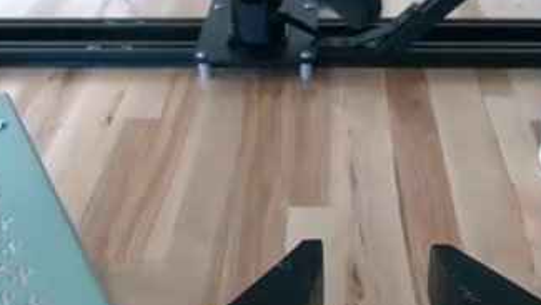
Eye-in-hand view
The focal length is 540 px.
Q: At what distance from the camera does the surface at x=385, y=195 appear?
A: About 17.0 inches.
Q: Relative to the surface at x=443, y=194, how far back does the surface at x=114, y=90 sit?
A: About 5.7 inches.
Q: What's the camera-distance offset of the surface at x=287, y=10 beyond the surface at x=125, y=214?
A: About 5.6 inches.
